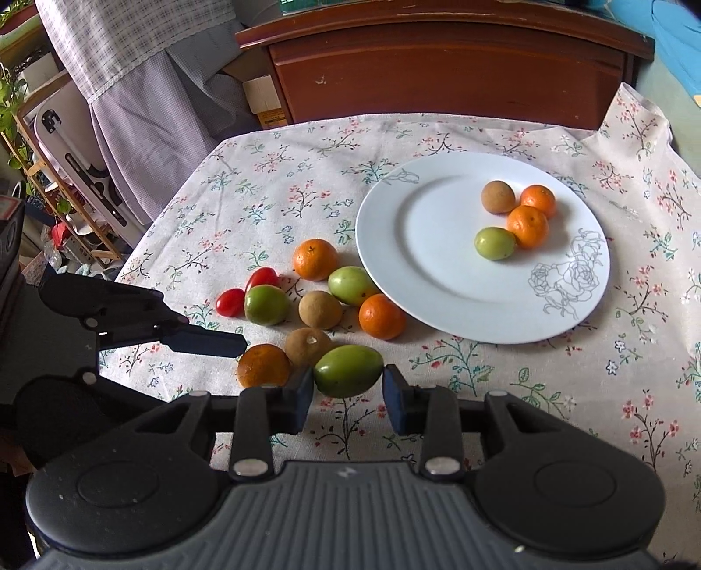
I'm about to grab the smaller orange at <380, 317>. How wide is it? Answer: Around 0.029 meters
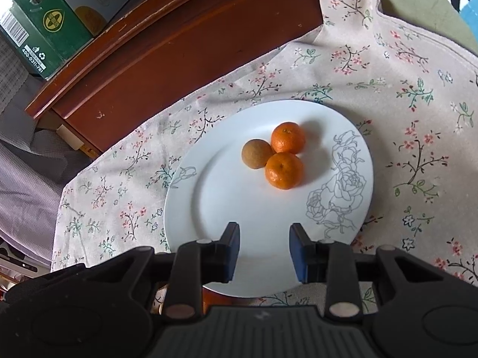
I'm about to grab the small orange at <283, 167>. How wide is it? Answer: Around 0.033 meters
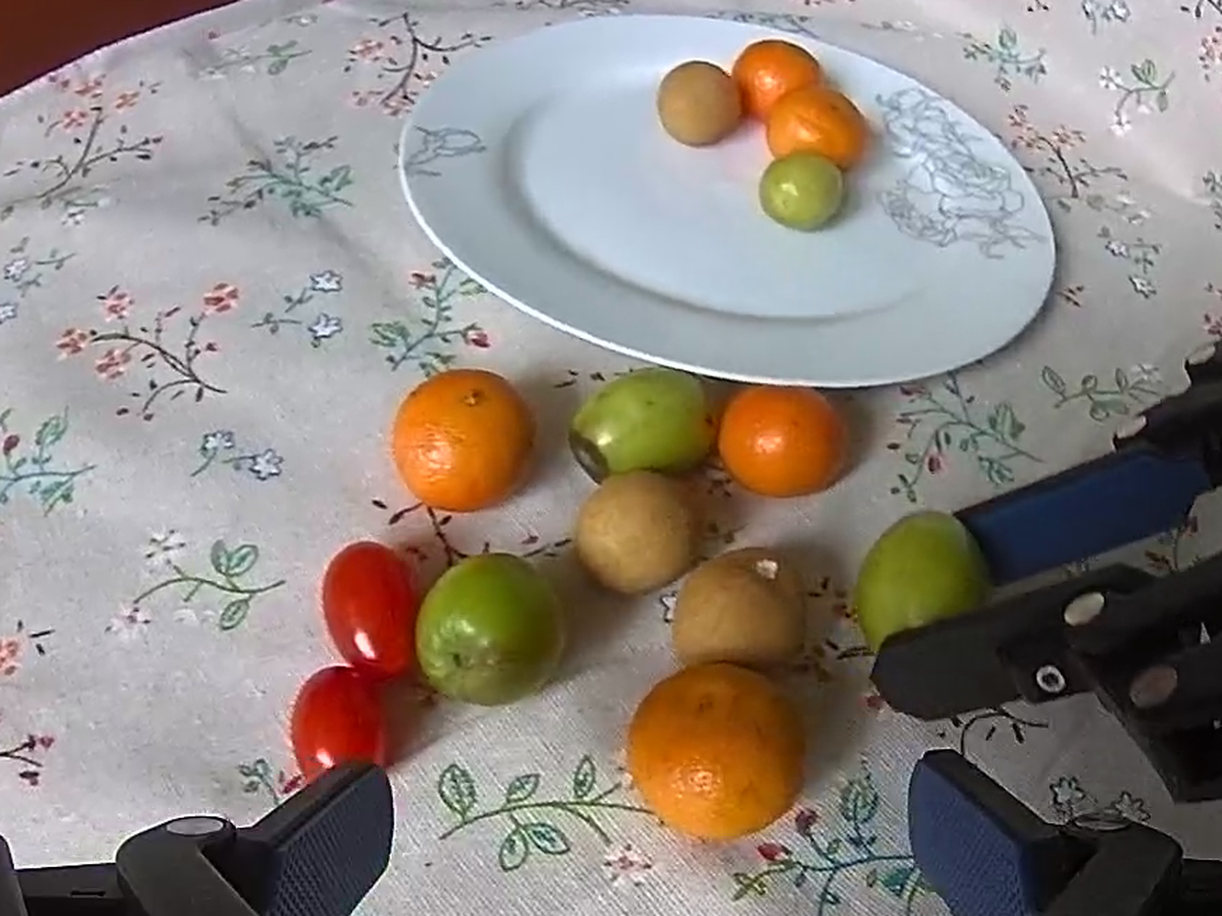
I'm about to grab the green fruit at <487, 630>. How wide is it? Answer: Around 0.029 meters
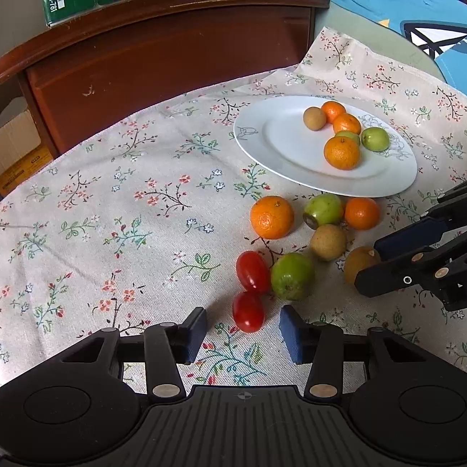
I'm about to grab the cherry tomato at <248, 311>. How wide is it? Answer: Around 0.018 meters
